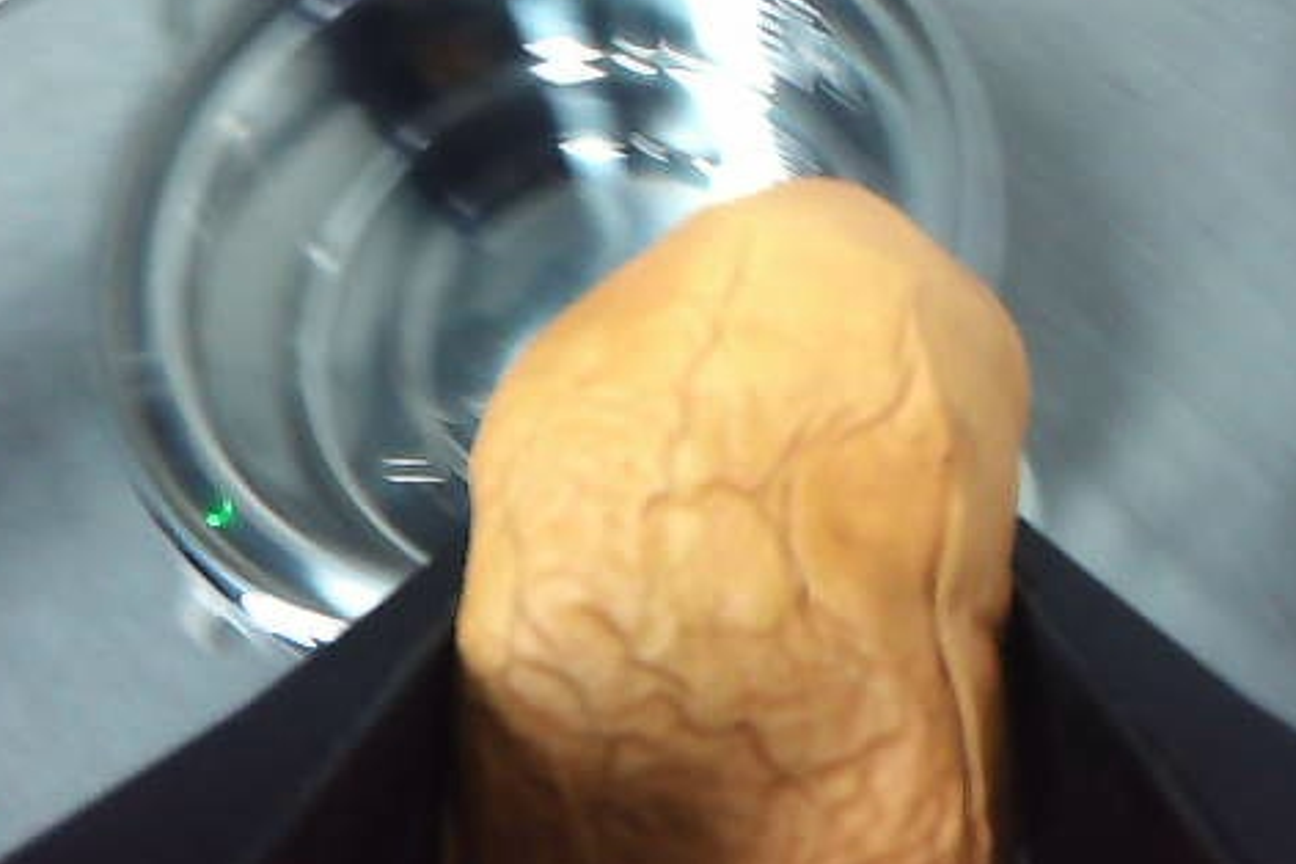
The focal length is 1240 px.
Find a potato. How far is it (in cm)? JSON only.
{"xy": [741, 568], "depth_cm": 9.0}
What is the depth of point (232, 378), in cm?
35.6
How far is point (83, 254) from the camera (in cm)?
48.6
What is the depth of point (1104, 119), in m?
0.47
